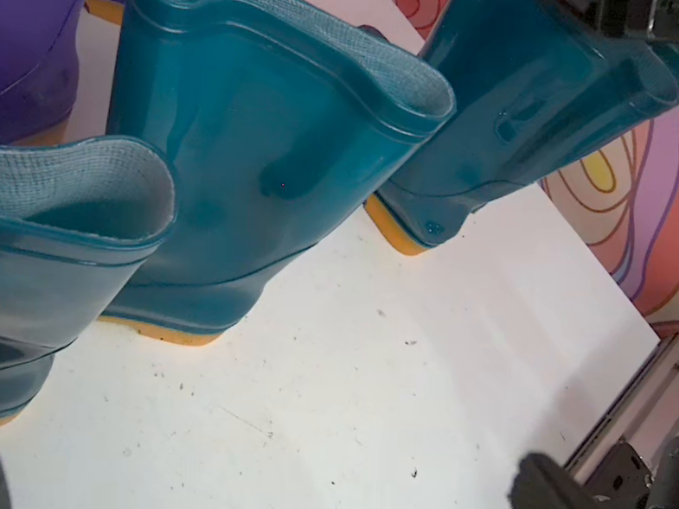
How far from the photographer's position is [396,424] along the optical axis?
20.08 inches

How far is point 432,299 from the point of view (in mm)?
588

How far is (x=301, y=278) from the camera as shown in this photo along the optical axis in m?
0.523

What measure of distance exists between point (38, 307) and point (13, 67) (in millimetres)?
239

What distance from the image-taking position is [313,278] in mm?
529

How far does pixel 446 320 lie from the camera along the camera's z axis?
58.4 cm

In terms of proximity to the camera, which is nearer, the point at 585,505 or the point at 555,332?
the point at 585,505

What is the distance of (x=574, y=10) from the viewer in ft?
1.213

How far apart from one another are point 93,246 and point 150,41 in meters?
0.105

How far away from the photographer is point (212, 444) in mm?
427

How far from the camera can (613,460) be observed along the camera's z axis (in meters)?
0.601

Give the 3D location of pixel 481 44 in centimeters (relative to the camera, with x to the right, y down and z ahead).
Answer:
(10.4, -15.0, 43.7)

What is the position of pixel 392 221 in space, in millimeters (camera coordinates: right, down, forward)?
(48, -34, 587)

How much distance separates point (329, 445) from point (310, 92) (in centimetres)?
29.2

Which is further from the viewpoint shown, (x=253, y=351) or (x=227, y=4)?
(x=253, y=351)

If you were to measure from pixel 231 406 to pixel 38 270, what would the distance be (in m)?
0.294

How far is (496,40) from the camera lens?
0.427 m

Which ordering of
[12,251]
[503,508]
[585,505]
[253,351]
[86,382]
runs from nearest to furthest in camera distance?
[585,505] → [12,251] → [86,382] → [253,351] → [503,508]

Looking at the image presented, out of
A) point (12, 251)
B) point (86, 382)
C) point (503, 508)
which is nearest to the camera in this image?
point (12, 251)

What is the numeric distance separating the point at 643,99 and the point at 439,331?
26.4 cm

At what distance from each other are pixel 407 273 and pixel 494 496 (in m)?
0.185

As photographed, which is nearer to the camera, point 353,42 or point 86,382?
point 353,42

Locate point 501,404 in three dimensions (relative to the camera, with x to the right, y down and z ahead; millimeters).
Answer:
(140, 121, 573)
